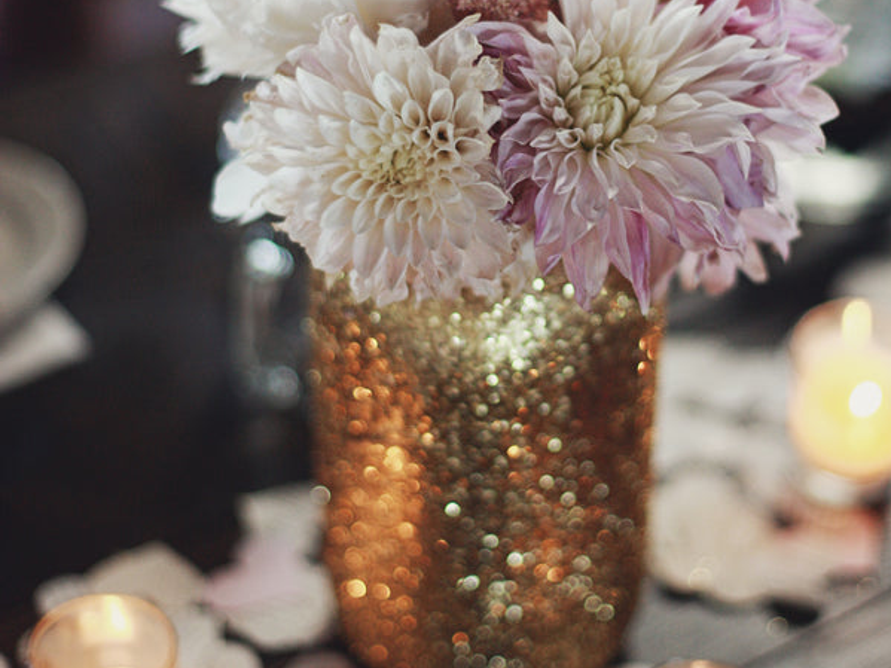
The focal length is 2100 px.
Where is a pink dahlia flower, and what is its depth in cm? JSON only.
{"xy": [626, 118], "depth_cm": 58.0}
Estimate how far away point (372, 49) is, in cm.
57.0
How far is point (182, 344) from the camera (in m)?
0.89
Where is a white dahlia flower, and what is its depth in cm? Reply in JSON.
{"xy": [386, 159], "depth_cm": 57.4}
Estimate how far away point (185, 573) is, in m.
0.77
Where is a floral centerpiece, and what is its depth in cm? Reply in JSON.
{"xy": [510, 79], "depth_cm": 58.8}
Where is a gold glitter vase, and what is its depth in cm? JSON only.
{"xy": [484, 484], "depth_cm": 65.6}
